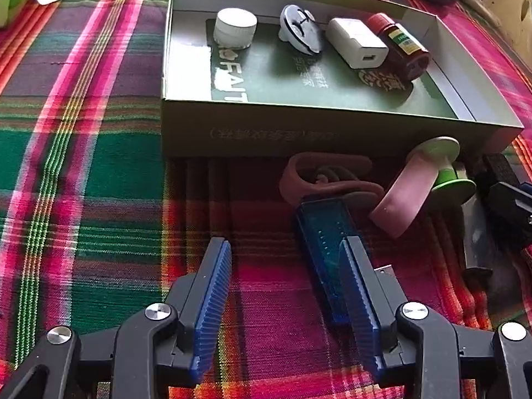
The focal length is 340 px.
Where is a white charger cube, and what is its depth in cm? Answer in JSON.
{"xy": [361, 49], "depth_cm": 22.3}
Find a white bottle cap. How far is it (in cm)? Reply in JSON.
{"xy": [235, 24], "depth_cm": 20.1}
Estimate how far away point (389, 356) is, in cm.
6.6
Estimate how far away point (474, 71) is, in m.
0.24
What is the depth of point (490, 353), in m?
0.06
